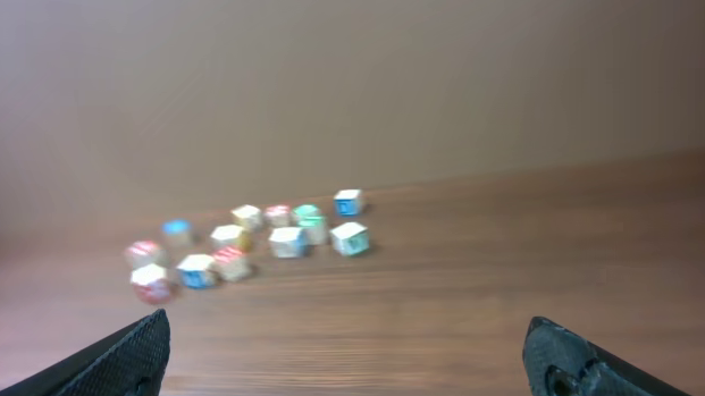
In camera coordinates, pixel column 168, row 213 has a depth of 28.1 in.
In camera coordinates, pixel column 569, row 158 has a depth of 22.6 in.
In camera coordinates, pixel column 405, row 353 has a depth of 12.4 in.
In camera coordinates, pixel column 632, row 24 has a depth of 19.0 in.
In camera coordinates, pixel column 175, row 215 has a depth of 27.6 in.
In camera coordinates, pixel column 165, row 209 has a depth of 28.0 in.
